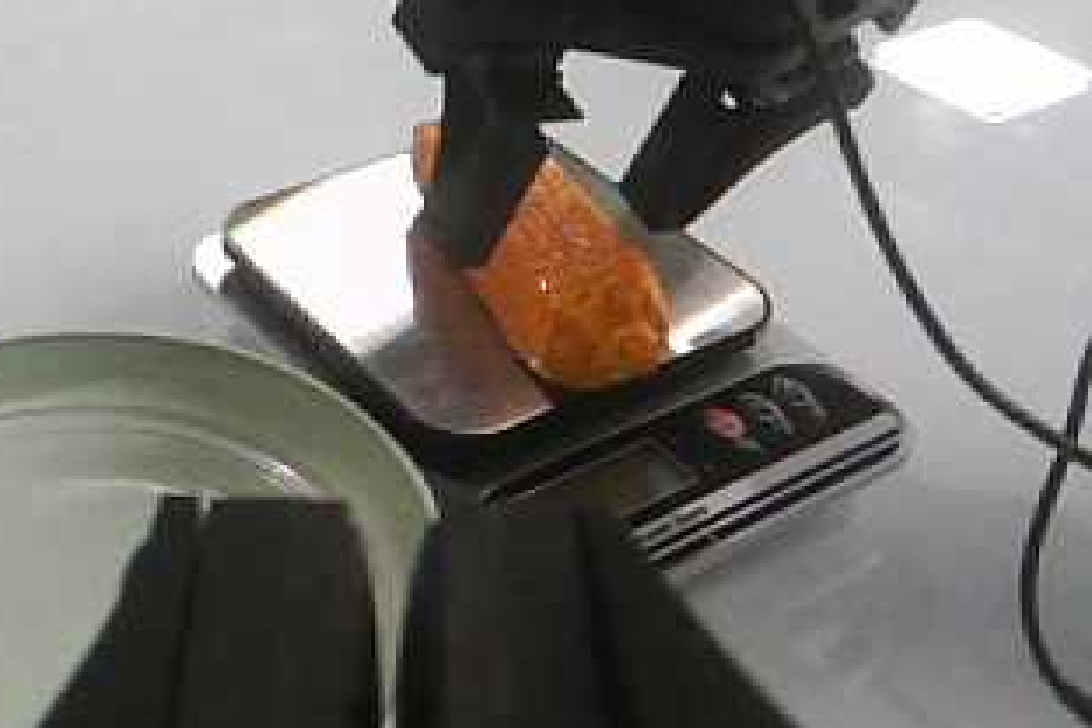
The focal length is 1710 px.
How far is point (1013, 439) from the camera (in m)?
0.55
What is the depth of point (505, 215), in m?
0.45
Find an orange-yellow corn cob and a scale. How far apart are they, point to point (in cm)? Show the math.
Orange-yellow corn cob: pixel (572, 292), depth ~ 47.4 cm
Scale: pixel (740, 432), depth ~ 50.6 cm
Difference in the image plane ~ 6.8 cm
Depth difference = 50.6 - 47.4 = 3.2 cm
Total distance = sqrt(difference in the image plane**2 + depth difference**2) = sqrt(6.8**2 + 3.2**2) = 7.5 cm
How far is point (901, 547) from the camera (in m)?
0.50
